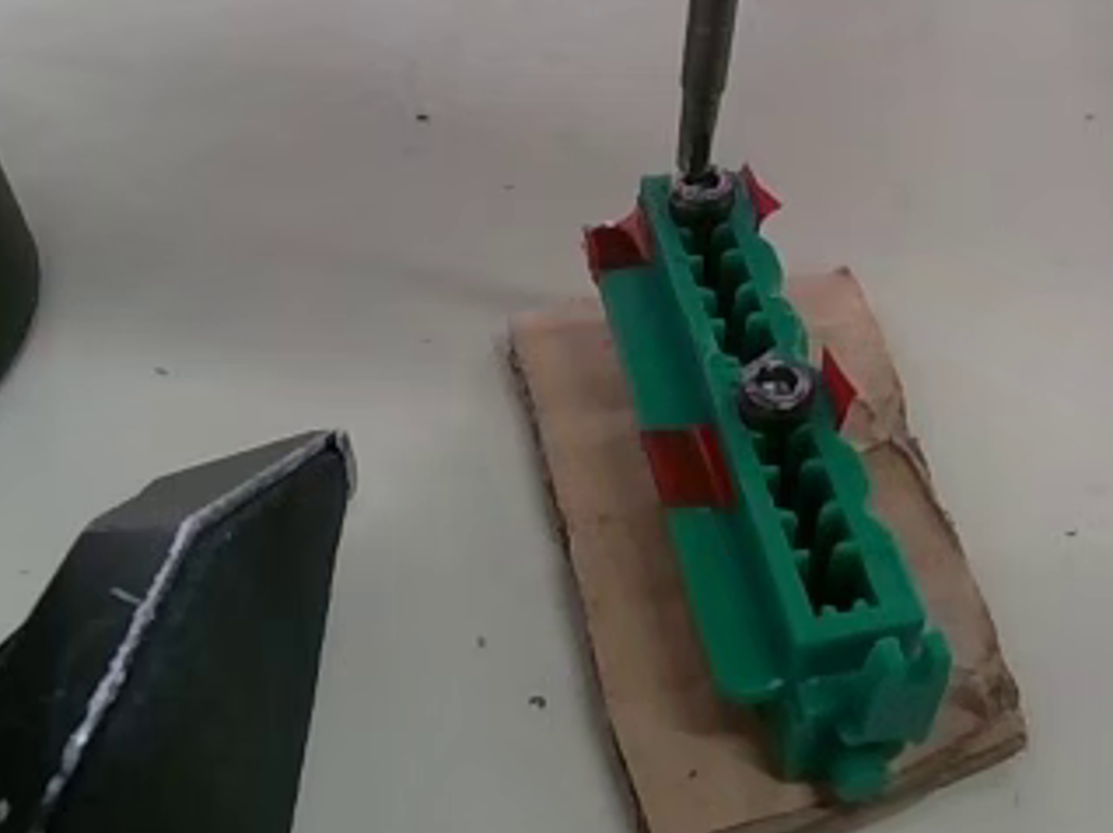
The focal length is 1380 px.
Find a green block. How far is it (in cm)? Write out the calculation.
Position in the image: (824, 642)
Opposite edges: (670, 527), (850, 448)
Apparent size = √((850 - 670)² + (527 - 448)²) = 197 px
True size ≈ 1.3 cm
Depth = focal length × true size / apparent size = 1380 × 1.3 / 197 = 9.1 cm
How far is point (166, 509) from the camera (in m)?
0.084
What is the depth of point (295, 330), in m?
0.120
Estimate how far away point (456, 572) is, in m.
0.105
